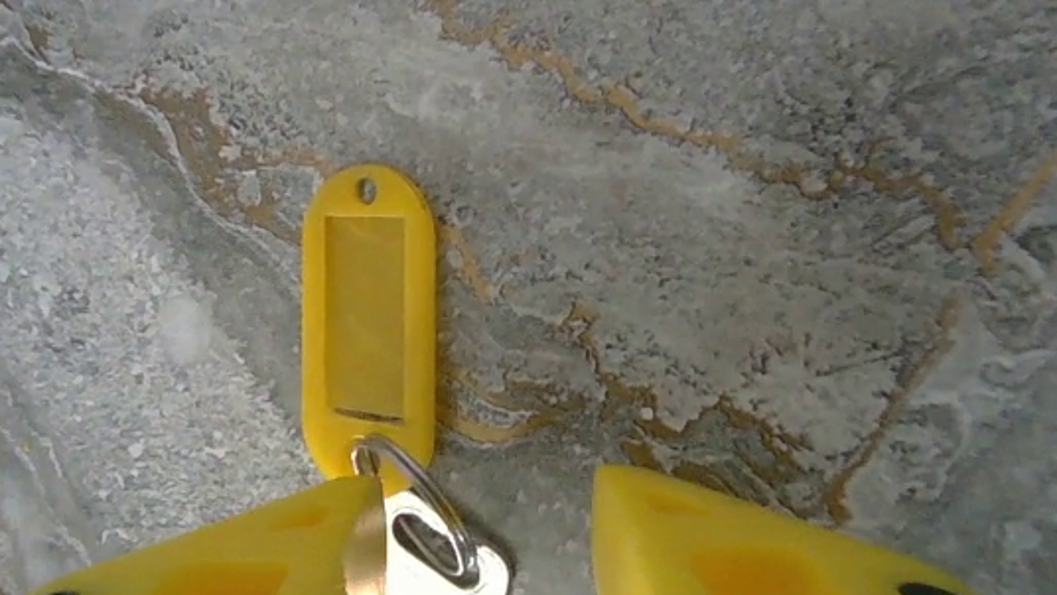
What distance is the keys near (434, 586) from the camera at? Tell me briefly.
Measured from the camera, the keys near (434, 586) is 0.114 m away.

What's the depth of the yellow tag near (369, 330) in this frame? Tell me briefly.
Measured from the camera, the yellow tag near (369, 330) is 0.114 m away.

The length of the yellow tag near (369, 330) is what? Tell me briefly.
The estimated length of the yellow tag near (369, 330) is 0.039 m.

